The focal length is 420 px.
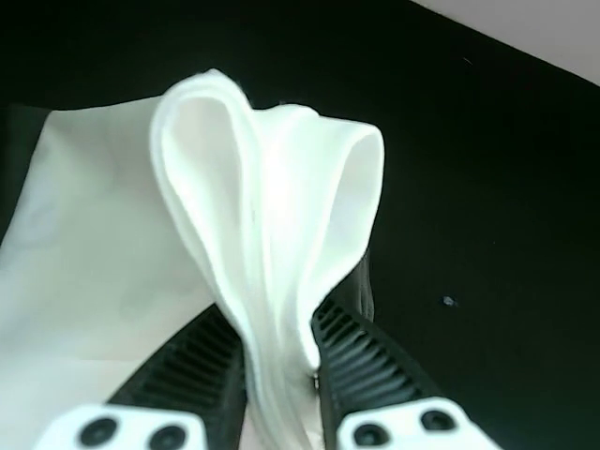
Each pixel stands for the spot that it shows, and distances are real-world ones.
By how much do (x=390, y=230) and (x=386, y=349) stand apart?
0.18 meters

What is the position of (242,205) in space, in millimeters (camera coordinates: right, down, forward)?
(-14, -3, 111)

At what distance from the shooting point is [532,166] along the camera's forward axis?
12.78 inches

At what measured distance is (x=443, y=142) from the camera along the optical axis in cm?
29.6

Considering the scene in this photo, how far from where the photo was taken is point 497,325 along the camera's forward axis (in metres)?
0.29

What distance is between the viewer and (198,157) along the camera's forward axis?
0.11 m

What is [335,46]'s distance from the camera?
273 millimetres

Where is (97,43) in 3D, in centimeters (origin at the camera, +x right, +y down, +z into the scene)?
(-10.2, -9.1, 22.1)

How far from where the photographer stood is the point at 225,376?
0.301 feet

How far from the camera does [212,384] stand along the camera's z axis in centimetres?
8.9

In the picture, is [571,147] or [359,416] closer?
[359,416]

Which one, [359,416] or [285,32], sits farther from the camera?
[285,32]

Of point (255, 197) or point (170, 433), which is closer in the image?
point (170, 433)

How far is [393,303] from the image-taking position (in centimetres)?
26.5

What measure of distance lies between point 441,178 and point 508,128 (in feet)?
0.26

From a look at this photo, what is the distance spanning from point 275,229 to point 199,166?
0.03 metres

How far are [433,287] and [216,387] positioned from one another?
217 millimetres
